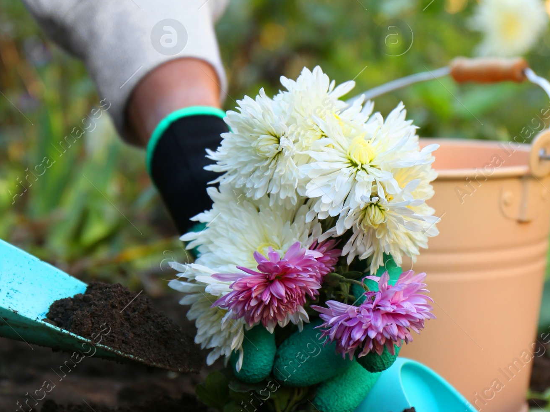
Operator: What size is the peach metal bucket located at (487, 249) along its longest edge? Use cm.
Robot: 26.7 centimetres
Operator: Tell me the distance from the viewpoint to the green gardening glove located at (315, 363). Use cm.
Robot: 64.7 centimetres
Operator: How wide should I open the fingers to get around the bouquet of chrysanthemums located at (311, 223)? Use cm.
Robot: 18.6 centimetres
